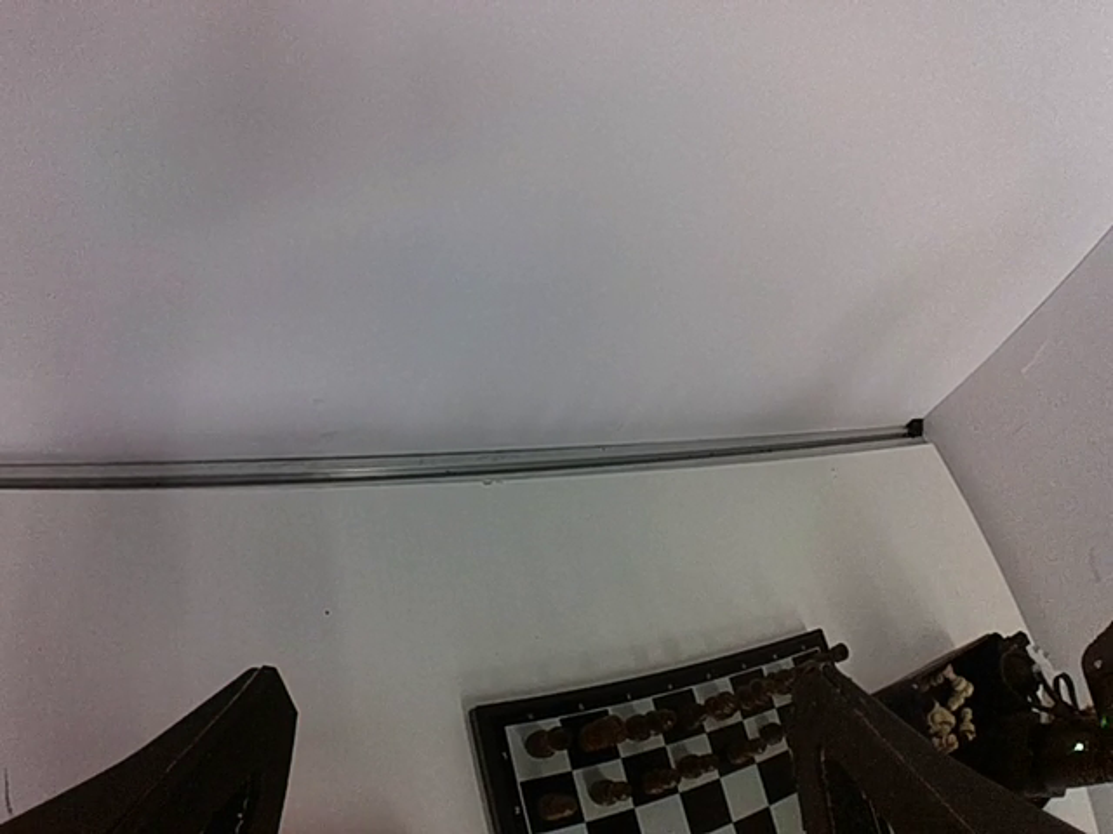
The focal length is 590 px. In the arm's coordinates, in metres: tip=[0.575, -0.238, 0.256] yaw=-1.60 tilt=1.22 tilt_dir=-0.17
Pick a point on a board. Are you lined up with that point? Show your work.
Board: pixel (739, 800)
Where the gripper would land, going straight down: (370, 798)
Gap right in the image ≈ 0.222 m
Gap up in the image ≈ 0.001 m
Image right, in the arm's axes = (cos(yaw), sin(yaw)) = (cos(-1.60), sin(-1.60)) = (-0.029, -1.000)
Image up, in the arm's axes = (-sin(yaw), cos(yaw)) = (1.000, -0.029)
Move = gap right * image right + gap up * image up = 0.222 * (-0.029, -1.000) + 0.001 * (1.000, -0.029) = (-0.005, -0.222) m
New position = tip + move = (0.575, -0.238) + (-0.005, -0.222) = (0.570, -0.460) m
Length of the move = sqrt((-0.005)^2 + (-0.222)^2) = 0.222 m
Lined up (within 0.02 m)? 0.222 >= 0.02, so no
